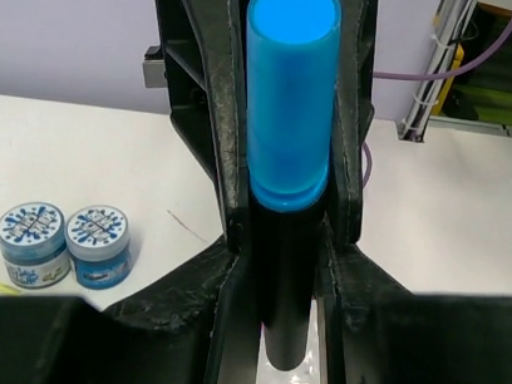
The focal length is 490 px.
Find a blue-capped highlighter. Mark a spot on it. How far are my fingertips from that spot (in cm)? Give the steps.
Where the fingertips would meet: pixel (289, 220), depth ≈ 14.9 cm
Blue-capped highlighter: pixel (294, 10), depth ≈ 7.6 cm
Ahead = object depth - fingertip depth = 7.6 - 14.9 = -7.3 cm
Right of the fingertips ≈ 0.4 cm
Down from the fingertips ≈ -4.0 cm
Total distance = sqrt(ahead^2 + right^2 + down^2) = sqrt((-7.3)^2 + 0.4^2 + (-4.0)^2) = 8.3 cm
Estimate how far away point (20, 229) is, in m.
0.50
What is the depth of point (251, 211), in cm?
10.7
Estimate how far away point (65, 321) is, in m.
0.03
